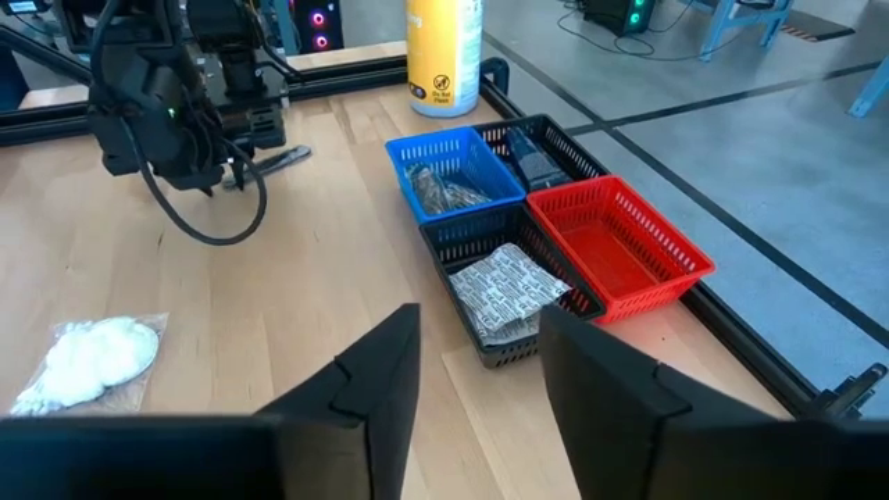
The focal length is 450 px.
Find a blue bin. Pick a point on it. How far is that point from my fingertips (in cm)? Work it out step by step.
Where the fingertips would meet: pixel (484, 326), depth ≈ 10.9 cm
Blue bin: pixel (452, 150), depth ≈ 56.9 cm
Ahead = object depth - fingertip depth = 56.9 - 10.9 = 46.0 cm
Right of the fingertips ≈ 0.3 cm
Down from the fingertips ≈ -14.3 cm
Straight-line distance = √(ahead² + right² + down²) = √(46.0² + 0.3² + (-14.3)²) = 48.2 cm
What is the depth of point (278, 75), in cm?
73.7
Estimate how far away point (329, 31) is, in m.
2.467
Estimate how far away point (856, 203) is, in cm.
184.5
